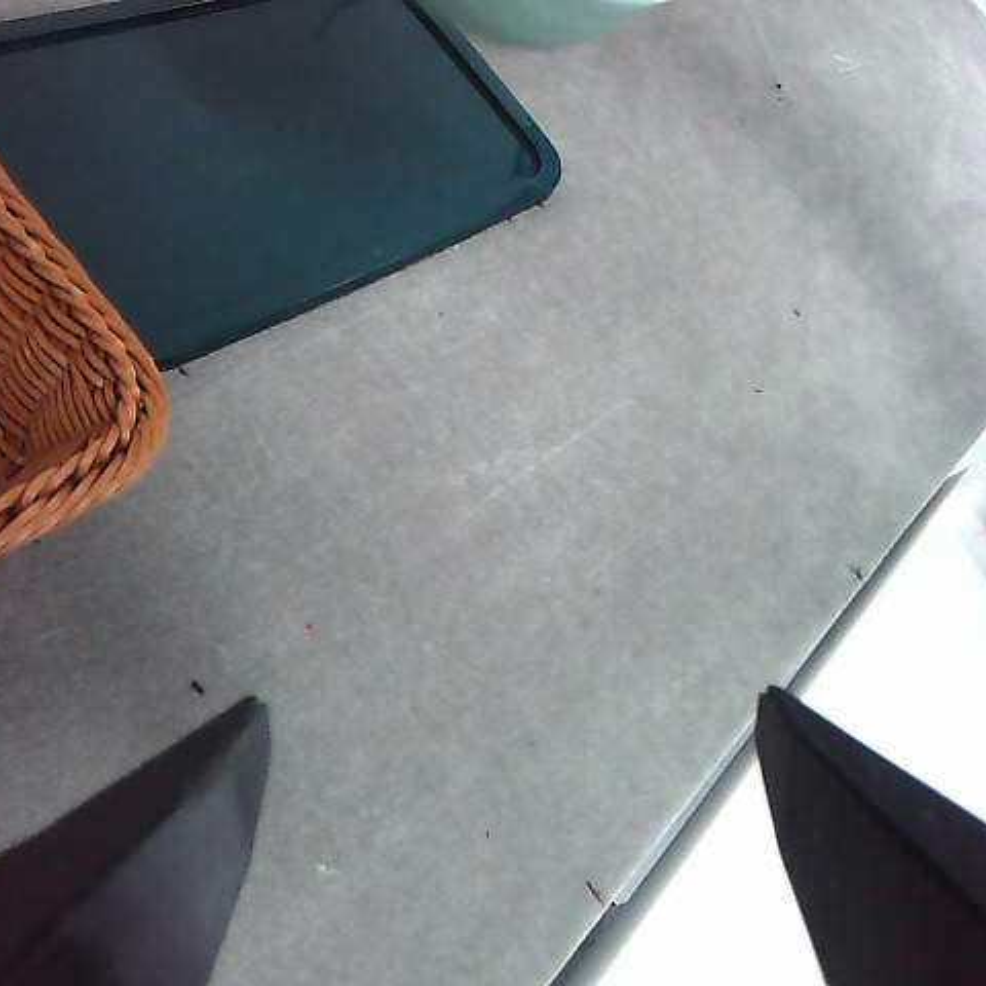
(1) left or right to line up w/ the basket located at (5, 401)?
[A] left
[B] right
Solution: [A]
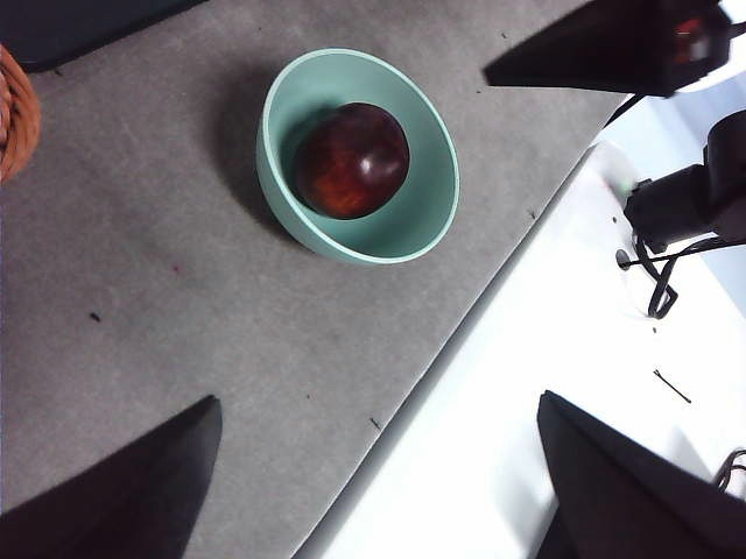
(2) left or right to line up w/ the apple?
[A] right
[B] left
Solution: [B]
